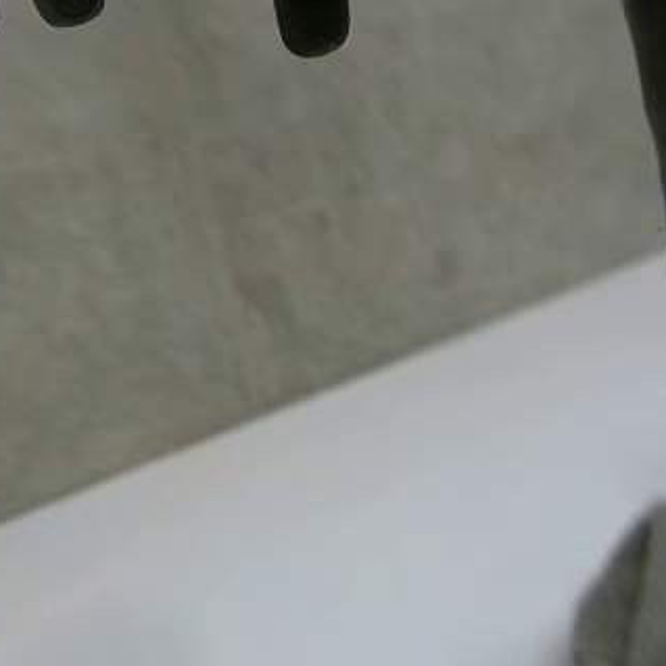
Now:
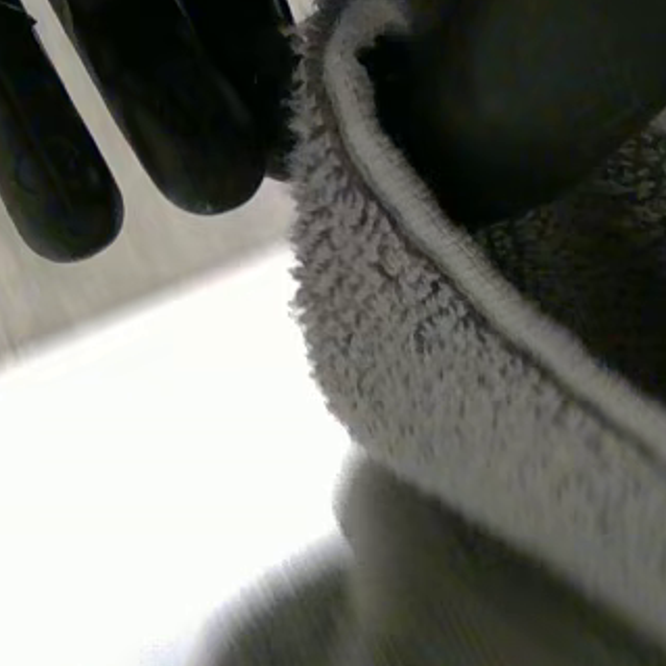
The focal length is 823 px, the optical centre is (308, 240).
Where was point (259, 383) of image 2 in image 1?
[479, 472]
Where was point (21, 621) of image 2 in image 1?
[306, 664]
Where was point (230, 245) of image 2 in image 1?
[446, 321]
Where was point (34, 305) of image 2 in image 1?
[283, 371]
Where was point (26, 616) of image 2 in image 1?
[308, 661]
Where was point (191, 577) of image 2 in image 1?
[433, 649]
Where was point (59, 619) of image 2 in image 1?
out of view
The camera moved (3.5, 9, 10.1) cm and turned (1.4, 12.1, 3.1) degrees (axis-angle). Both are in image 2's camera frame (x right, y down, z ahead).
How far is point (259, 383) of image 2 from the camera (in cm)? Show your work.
Same point in image 1: (479, 472)
Lens distortion: small
Corrected for the turn = (479, 472) rotated by (-1.4, -12.1, -3.1) degrees = (316, 484)
Disparity in y = 484 - 383 = 101 px
Pixels from centre = 484 - 240 = 244 px
Depth = (focal length × move down - pixels from centre × move ahead) / disparity = (823 × 9 - 244 × 10.1) / 101 = (7407 - 2464.4) / 101 = 4942.6 / 101 = 48.9 cm
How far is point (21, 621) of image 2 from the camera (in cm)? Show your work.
Same point in image 1: (306, 664)
Lens distortion: small
Corrected for the turn = (306, 664) rotated by (-1.4, -12.1, -3.1) degrees = (153, 703)
Disparity in x = 153 - 21 = 132 px
Pixels from centre = 153 - 308 = -155 px
Depth = (focal length × move right - pixels from centre × move ahead) / disparity = (823 × 3.5 - (-155) × 10.1) / 132 = (2880.5 - (-1565.5)) / 132 = 4446 / 132 = 33.7 cm
